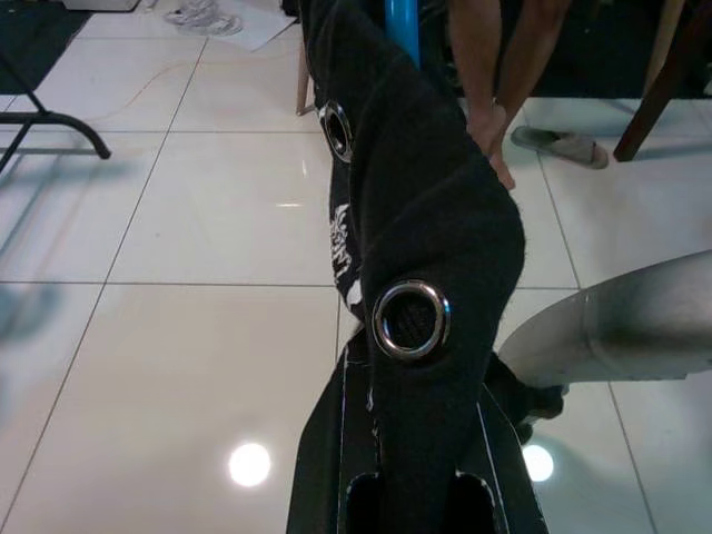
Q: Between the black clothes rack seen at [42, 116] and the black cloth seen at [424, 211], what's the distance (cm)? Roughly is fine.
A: Approximately 130 cm
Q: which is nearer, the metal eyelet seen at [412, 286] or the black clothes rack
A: The metal eyelet
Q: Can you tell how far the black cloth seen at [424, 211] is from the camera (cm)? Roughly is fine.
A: Approximately 7 cm
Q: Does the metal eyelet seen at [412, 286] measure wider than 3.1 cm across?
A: No
